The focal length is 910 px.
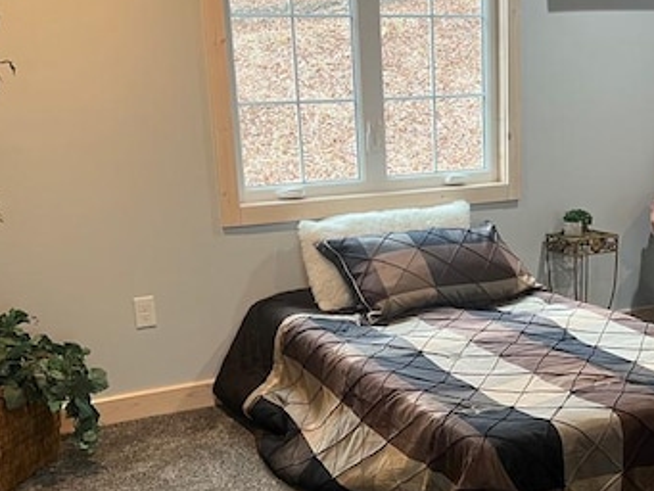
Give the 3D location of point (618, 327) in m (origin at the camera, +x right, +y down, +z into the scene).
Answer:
(0.99, 0.27, 3.00)

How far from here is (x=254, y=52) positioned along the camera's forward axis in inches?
146

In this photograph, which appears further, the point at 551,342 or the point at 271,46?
the point at 271,46

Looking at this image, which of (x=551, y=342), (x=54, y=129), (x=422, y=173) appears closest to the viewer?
(x=551, y=342)

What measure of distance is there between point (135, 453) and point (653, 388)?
1826 mm

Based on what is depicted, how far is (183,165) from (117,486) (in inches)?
48.9

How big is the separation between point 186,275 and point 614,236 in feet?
6.15

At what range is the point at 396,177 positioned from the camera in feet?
13.0

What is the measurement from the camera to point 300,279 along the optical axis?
3.82 meters

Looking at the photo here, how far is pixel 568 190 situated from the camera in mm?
4202

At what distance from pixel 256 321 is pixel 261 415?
18.1 inches

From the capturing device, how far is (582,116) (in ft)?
13.7

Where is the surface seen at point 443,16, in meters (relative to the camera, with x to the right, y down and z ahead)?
(0.51, -0.98, 3.97)

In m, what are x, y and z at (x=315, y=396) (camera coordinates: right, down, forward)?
(-0.04, 0.50, 3.04)

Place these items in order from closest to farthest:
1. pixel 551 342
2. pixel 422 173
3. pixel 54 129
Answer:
pixel 551 342, pixel 54 129, pixel 422 173

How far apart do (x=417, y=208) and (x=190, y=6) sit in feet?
3.92

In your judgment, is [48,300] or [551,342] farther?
[48,300]

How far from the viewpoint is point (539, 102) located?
4104 mm

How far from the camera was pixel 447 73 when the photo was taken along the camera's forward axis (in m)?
4.02

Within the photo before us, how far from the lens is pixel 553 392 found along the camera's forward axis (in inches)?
95.5

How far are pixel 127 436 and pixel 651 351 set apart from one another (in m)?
1.92

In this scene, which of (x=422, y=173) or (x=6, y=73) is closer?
(x=6, y=73)

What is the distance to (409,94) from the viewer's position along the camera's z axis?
397 cm
